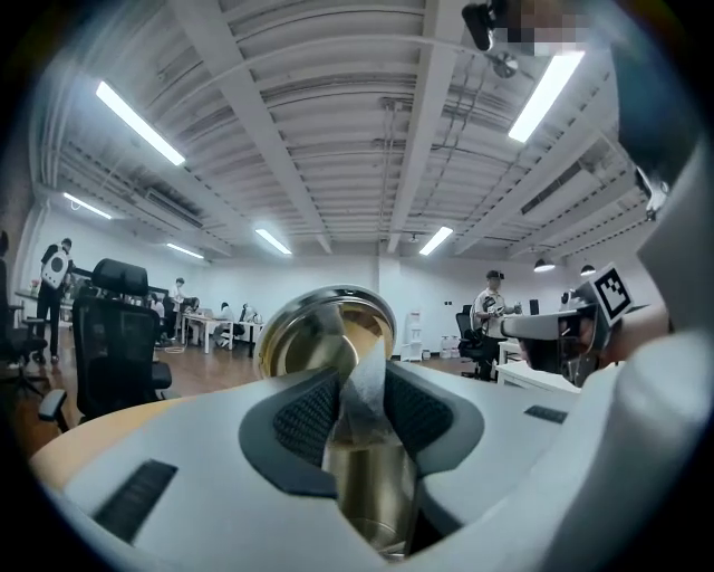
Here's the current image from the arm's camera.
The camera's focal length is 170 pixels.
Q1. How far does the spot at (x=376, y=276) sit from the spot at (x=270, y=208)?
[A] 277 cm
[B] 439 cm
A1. A

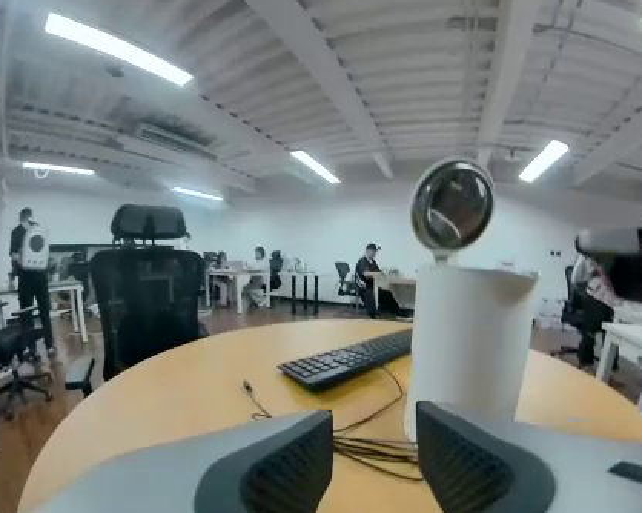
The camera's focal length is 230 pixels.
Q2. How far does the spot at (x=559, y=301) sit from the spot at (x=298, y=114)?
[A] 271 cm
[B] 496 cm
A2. B

